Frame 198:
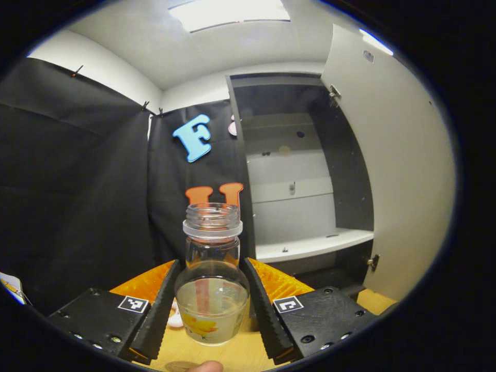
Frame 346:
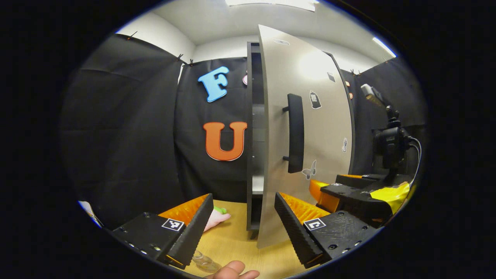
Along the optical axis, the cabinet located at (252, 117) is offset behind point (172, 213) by 9.7 inches.
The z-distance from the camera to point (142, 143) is 22.0 inches.
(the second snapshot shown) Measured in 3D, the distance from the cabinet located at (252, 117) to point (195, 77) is 34.4 inches.
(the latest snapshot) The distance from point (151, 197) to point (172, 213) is 32.3 inches.
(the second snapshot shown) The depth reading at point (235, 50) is 34.5 inches.
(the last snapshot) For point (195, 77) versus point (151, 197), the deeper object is point (195, 77).
